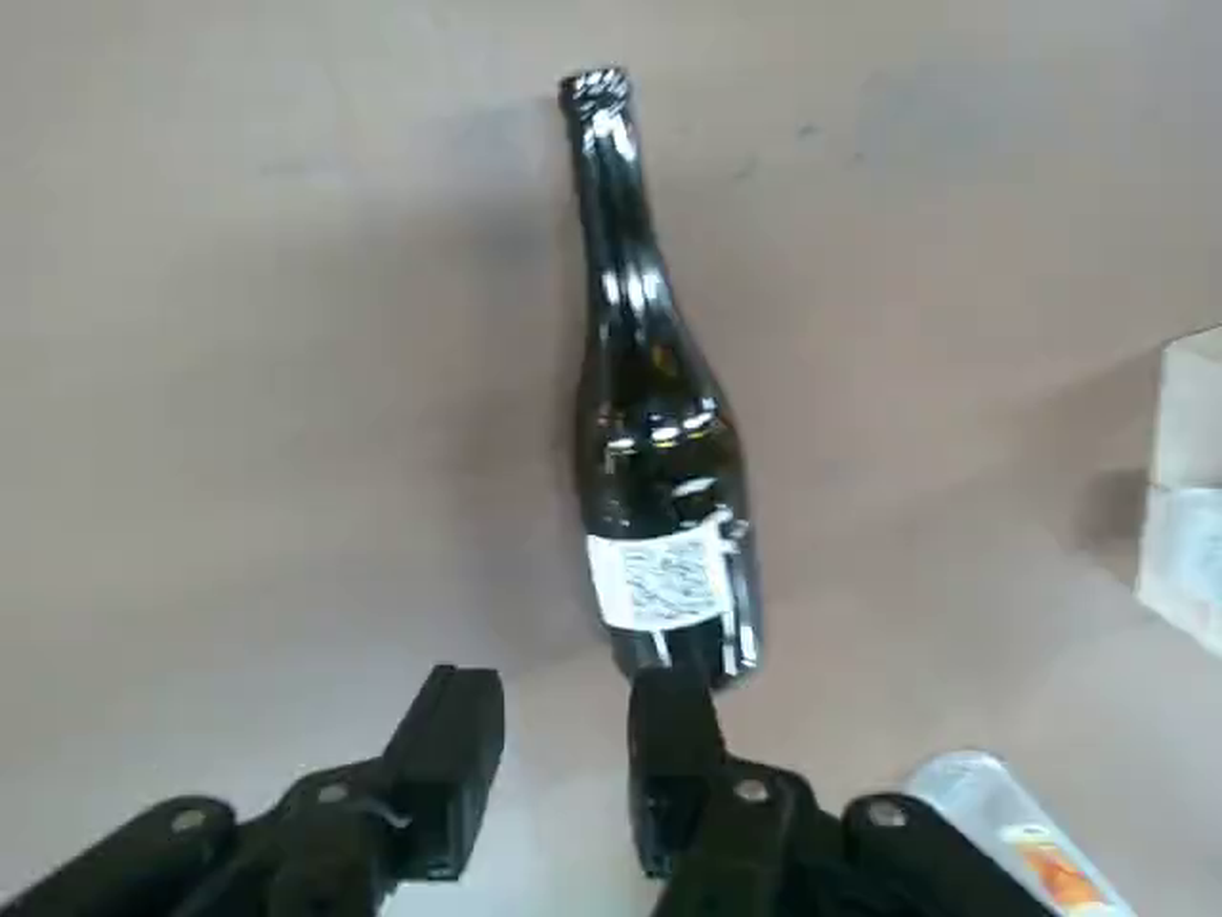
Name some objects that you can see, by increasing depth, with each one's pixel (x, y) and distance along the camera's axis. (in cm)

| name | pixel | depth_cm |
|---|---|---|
| dark glass bottle | [659, 467] | 33.8 |
| white box | [1180, 560] | 48.7 |

